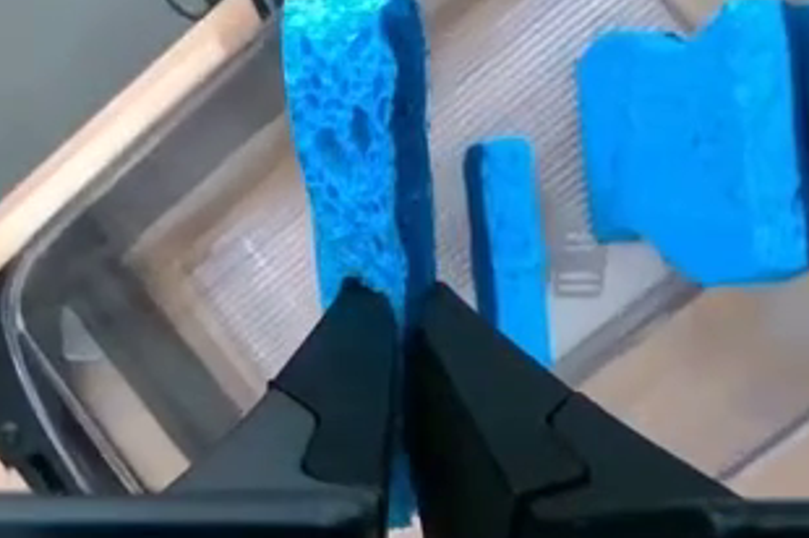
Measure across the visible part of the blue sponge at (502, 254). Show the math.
True size ≈ 1.7 cm
Edges: (471, 257), (543, 251)
Size in the image = √((543 - 471)² + (257 - 251)²) = 72 px
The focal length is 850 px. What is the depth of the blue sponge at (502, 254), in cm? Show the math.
Distance from the camera = focal length × true size / size in the image = 850 × 1.7 / 72 = 20.1 cm
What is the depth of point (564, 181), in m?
0.302
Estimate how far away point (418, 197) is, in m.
0.102
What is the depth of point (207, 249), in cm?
32.4
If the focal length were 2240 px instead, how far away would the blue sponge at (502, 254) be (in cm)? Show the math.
Distance from the camera = focal length × true size / size in the image = 2240 × 1.7 / 72 = 52.9 cm
